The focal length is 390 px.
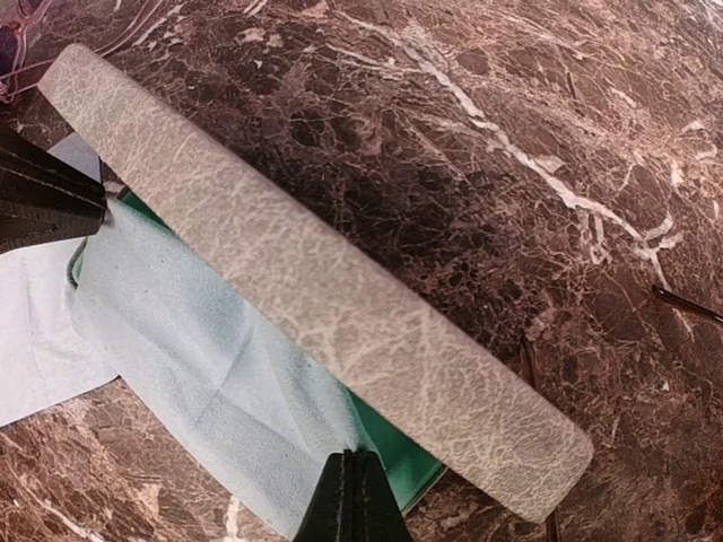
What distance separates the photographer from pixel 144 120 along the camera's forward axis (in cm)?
6.5

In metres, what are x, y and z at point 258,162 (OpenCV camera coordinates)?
(-0.039, -0.046, 0.154)

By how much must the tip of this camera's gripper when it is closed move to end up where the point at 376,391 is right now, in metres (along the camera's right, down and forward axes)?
(0.003, -0.035, -0.039)

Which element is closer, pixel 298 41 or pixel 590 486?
pixel 590 486

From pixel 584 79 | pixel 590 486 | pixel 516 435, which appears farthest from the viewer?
pixel 584 79

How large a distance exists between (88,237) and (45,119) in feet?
0.412

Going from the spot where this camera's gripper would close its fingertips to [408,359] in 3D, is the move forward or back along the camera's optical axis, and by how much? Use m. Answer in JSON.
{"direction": "back", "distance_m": 0.040}

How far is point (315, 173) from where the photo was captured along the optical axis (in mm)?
151

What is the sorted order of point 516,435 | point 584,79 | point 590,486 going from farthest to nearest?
1. point 584,79
2. point 590,486
3. point 516,435

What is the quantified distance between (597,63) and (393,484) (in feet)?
0.702

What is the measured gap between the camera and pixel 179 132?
63mm

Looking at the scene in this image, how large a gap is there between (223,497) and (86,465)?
2.85 inches

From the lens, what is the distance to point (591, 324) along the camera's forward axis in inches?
5.15

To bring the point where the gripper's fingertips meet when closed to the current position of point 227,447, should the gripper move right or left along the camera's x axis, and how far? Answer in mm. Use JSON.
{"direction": "left", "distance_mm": 43}

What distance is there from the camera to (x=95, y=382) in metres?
0.141

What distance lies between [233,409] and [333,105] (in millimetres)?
127

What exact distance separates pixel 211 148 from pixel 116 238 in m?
0.084

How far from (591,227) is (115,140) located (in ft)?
0.536

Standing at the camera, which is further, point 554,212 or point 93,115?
point 554,212

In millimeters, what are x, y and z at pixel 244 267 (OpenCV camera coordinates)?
(-17, -1, 59)

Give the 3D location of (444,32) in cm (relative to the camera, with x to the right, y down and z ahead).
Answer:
(4.5, -11.7, 16.0)

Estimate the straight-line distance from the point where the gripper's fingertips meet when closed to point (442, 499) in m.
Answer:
0.055

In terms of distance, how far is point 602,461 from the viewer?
0.120 metres

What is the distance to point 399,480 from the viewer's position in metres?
0.115

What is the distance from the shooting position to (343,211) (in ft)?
0.481

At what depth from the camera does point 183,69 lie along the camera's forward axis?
0.168 meters

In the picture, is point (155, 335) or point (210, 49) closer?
point (155, 335)
